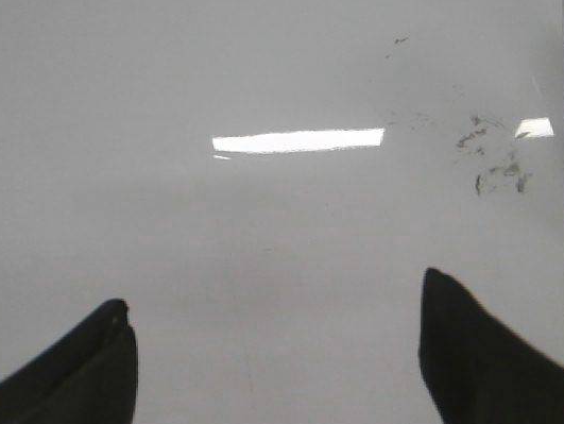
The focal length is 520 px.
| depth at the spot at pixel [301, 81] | 0.383 m |
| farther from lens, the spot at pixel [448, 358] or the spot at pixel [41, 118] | The spot at pixel [41, 118] |
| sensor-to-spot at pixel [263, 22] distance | 0.378 m |
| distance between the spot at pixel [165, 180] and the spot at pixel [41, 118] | 0.098 m |
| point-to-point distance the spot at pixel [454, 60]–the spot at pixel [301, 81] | 0.114 m |
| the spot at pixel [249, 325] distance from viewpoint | 0.397 m |
